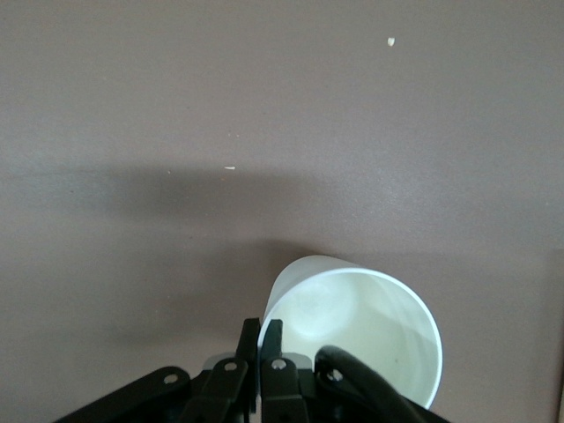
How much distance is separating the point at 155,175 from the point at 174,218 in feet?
0.10

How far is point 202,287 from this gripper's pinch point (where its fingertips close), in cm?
7.1

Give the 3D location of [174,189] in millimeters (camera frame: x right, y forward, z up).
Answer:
(-69, 217, 15)

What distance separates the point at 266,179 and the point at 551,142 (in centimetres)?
17.9

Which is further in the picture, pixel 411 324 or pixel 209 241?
pixel 209 241

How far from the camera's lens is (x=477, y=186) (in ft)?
0.70

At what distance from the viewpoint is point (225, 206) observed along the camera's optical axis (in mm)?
217

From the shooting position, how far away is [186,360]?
0.732ft

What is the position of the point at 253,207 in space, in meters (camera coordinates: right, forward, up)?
(-0.019, 0.216, 0.003)

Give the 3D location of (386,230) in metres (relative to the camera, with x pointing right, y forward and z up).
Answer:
(0.065, 0.215, -0.011)

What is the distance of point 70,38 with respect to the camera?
212mm

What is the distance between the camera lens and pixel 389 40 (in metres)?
0.21

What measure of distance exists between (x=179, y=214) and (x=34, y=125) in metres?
0.11

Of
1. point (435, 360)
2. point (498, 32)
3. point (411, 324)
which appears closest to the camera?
point (435, 360)

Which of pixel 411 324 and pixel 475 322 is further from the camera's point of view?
pixel 475 322

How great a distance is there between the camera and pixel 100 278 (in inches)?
8.71

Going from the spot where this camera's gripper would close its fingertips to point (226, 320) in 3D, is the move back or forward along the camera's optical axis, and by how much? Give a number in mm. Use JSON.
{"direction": "forward", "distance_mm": 57}

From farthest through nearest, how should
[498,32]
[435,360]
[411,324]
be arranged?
[498,32] → [411,324] → [435,360]

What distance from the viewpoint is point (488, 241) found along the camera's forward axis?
0.21 meters

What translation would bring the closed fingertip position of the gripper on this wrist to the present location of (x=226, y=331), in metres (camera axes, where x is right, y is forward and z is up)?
(-0.027, 0.058, -0.018)

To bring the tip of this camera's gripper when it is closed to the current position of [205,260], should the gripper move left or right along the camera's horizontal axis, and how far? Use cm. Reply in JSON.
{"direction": "left", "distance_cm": 4.0}

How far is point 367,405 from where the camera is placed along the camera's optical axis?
94 mm

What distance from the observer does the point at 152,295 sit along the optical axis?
0.22 meters

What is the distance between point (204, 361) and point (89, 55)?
0.21 metres

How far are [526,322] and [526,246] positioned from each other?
50 millimetres

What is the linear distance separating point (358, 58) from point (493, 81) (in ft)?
0.28
